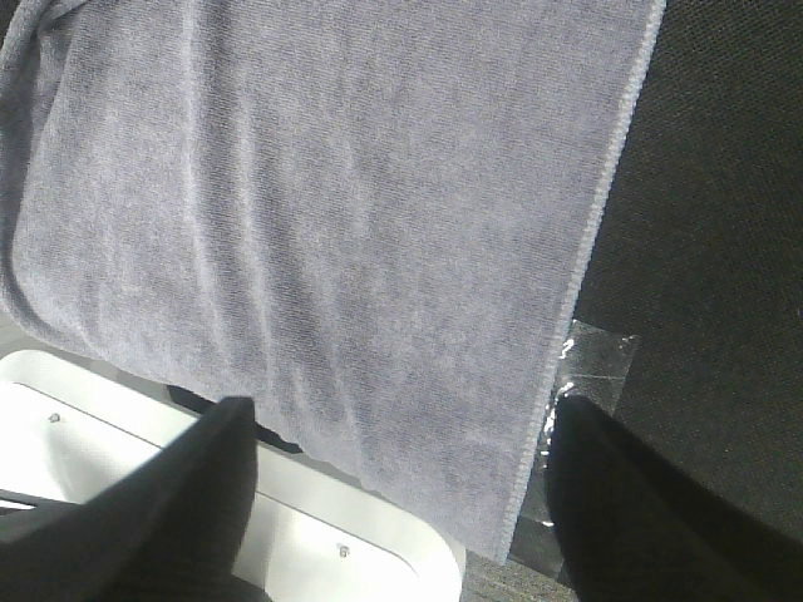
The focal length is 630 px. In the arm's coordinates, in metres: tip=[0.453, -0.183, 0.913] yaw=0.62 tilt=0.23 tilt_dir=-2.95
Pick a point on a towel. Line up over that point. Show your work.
Towel: at (314, 190)
Going straight down, the gripper lands at: (472, 254)
Offset right in the picture ≈ -0.074 m
Offset up in the picture ≈ 0.024 m
Picture right, in the arm's axes = (cos(yaw), sin(yaw)) = (cos(0.62), sin(0.62)) = (0.814, 0.581)
Picture up, in the arm's axes = (-sin(yaw), cos(yaw)) = (-0.581, 0.814)
Move = offset right × picture right + offset up × picture up = -0.074 × (0.814, 0.581) + 0.024 × (-0.581, 0.814) = (-0.074, -0.023) m
Target = tip + move = (0.453, -0.183) + (-0.074, -0.023) = (0.379, -0.206) m
Distance to move = √((-0.074)² + (-0.023)²) = 0.077 m
Already lined up (within 0.02 m)? 0.077 ≥ 0.02, so no
